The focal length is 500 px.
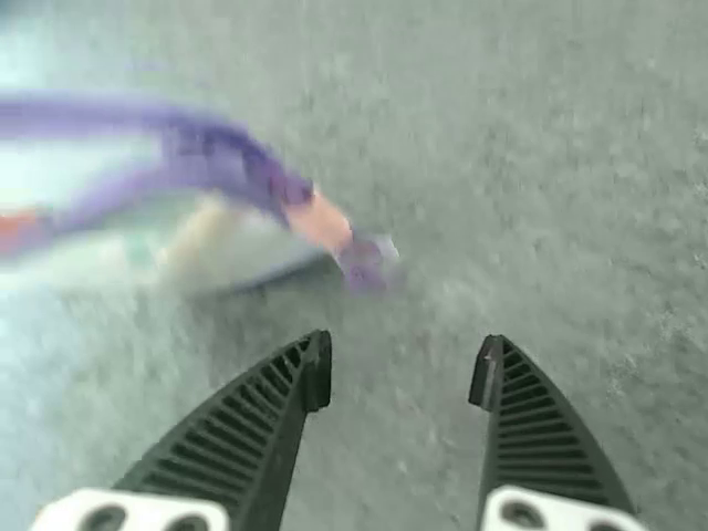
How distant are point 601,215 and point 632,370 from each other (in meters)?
0.098

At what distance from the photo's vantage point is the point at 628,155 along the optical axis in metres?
0.332

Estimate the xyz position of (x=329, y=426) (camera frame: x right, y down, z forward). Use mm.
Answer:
(-20, 93, 288)

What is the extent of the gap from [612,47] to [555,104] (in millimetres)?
67

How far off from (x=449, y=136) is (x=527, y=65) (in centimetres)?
8.3

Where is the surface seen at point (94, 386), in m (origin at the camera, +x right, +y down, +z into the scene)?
(-0.169, 0.076, 0.314)

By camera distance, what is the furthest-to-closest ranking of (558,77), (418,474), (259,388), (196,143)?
(558,77)
(418,474)
(196,143)
(259,388)

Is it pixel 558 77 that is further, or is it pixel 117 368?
pixel 558 77

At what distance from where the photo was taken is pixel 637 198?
0.320 m

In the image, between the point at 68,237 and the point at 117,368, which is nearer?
the point at 68,237

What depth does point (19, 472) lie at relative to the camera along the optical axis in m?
0.299

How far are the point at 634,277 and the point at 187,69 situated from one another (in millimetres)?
362

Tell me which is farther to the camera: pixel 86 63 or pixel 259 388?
pixel 86 63

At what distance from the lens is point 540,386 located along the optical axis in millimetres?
108

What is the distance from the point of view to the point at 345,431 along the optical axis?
11.26 inches

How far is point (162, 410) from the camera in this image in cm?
30.4

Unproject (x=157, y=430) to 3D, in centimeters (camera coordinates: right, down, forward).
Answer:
(-12.4, 9.8, 29.9)

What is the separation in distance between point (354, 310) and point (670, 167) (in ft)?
0.739

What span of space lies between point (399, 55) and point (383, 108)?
0.166ft

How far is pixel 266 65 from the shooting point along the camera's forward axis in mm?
397

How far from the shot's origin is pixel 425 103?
36.6 centimetres

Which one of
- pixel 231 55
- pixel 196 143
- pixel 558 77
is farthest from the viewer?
pixel 231 55

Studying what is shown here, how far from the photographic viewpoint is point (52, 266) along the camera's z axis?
35.1 cm
